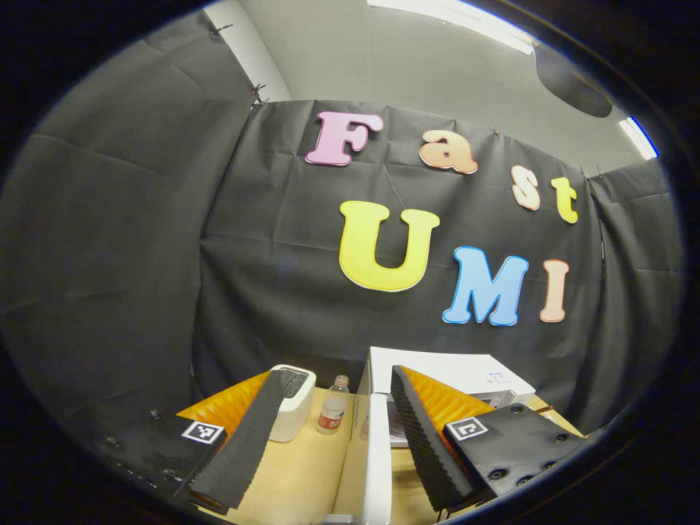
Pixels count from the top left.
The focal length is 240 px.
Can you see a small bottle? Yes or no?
Yes
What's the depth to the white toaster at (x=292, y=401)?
17.4 inches
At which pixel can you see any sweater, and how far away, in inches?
Not visible
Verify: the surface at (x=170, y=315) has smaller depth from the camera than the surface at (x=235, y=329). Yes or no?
Yes
